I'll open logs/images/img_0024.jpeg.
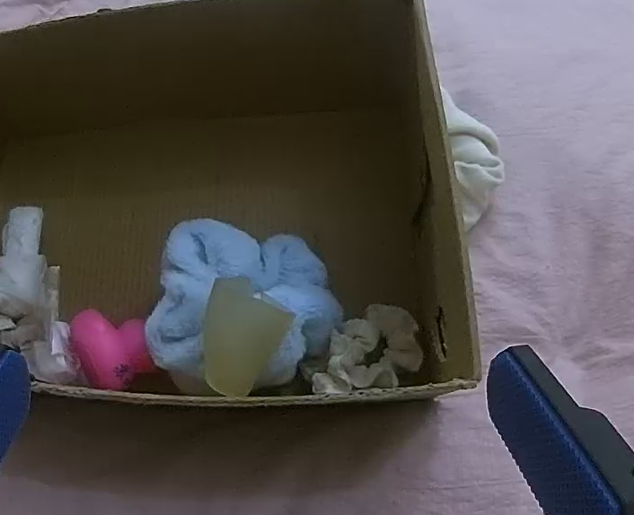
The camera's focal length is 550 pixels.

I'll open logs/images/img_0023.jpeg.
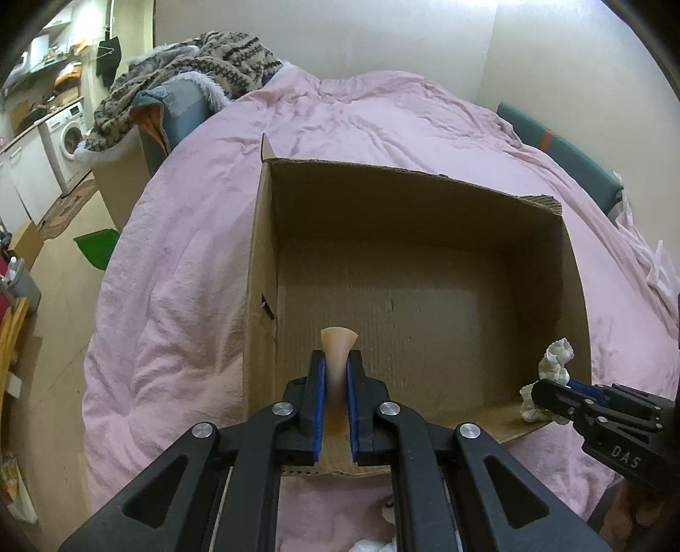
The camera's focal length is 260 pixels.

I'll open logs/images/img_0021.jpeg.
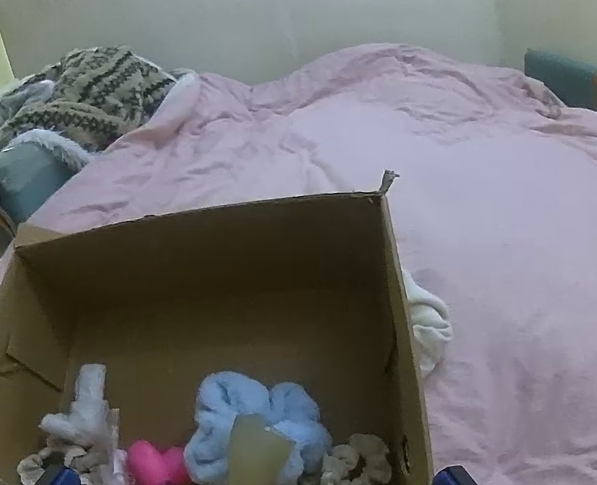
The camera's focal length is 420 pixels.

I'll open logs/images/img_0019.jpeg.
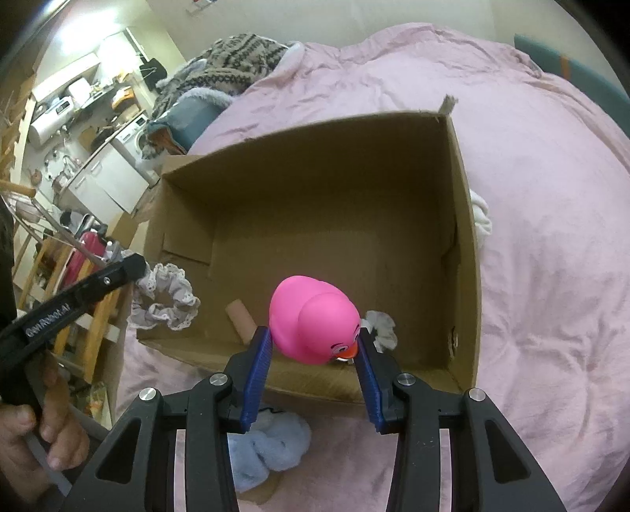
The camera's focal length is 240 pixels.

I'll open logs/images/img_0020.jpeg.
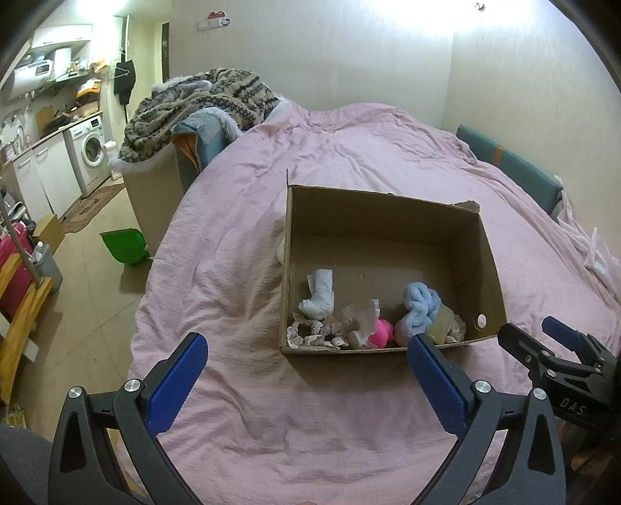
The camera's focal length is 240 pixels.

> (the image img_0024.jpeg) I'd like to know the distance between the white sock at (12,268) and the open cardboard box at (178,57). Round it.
15 cm
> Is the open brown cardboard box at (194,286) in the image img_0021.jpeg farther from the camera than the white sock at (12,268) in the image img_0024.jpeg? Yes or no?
yes
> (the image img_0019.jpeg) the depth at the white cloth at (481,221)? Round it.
20 cm
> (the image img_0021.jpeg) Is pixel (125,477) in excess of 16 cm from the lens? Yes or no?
yes
